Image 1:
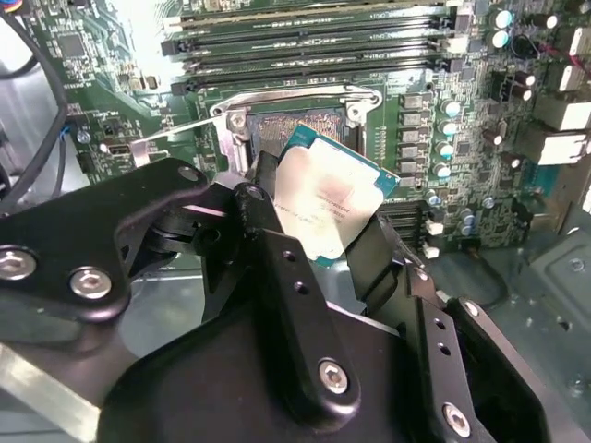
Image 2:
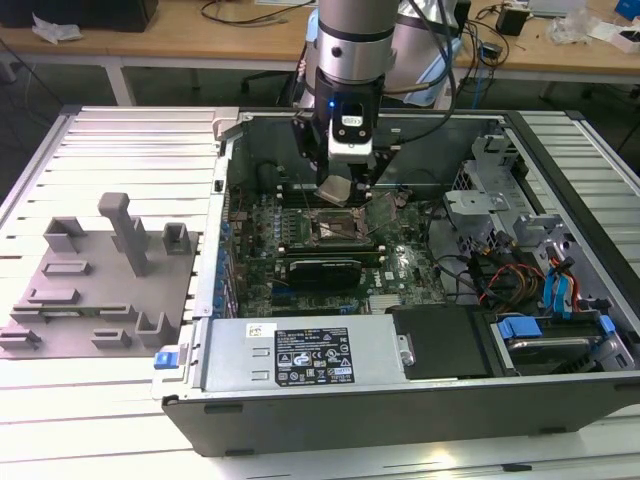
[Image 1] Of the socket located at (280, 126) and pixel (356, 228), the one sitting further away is the socket located at (280, 126).
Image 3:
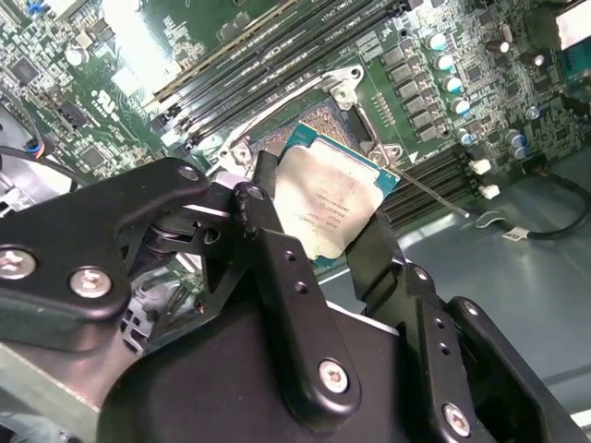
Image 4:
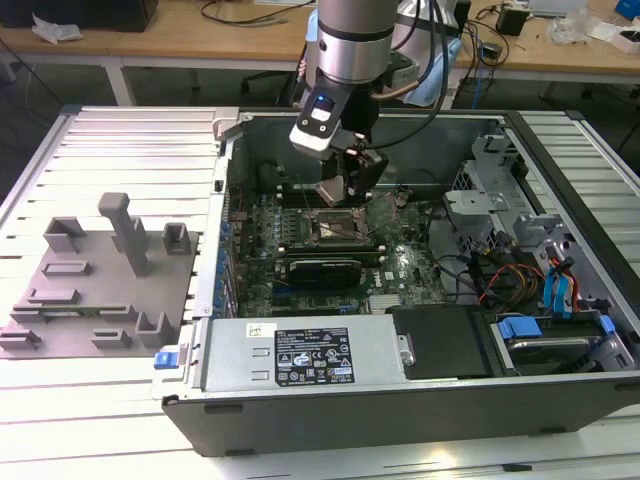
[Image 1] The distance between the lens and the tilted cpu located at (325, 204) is 14 centimetres.
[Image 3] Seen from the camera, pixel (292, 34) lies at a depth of 20 centimetres.
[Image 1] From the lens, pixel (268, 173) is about 13 centimetres away.
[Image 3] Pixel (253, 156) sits 23 centimetres from the camera.
